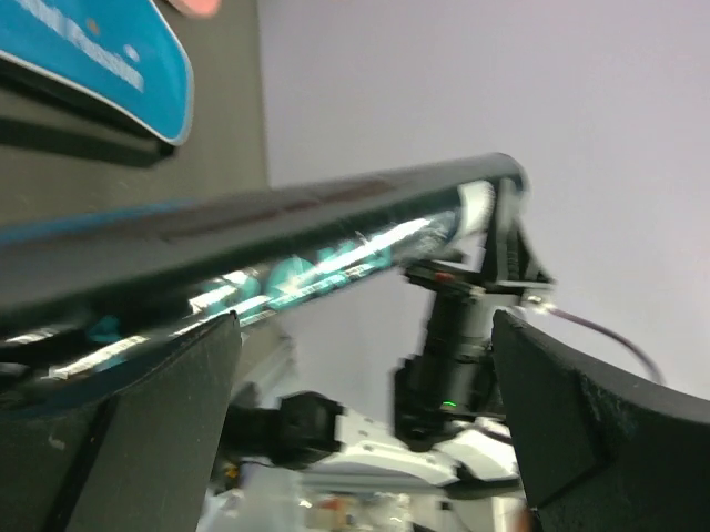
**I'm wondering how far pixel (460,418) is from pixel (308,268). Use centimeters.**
It's about 26.6 cm.

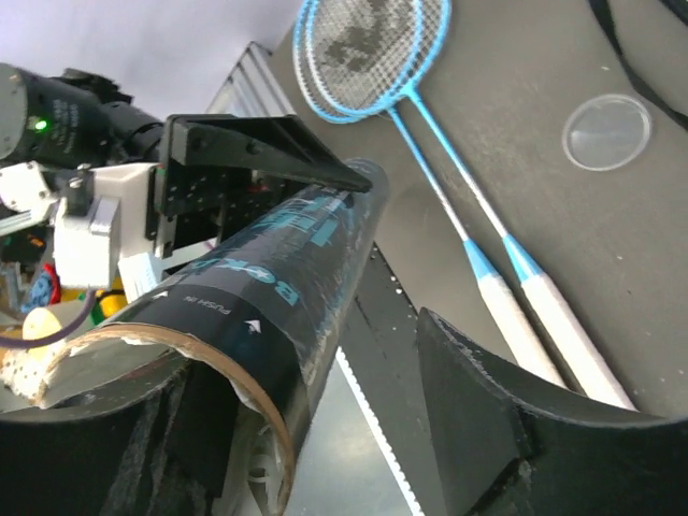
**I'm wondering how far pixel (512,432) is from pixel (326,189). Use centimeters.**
It's about 21.1 cm.

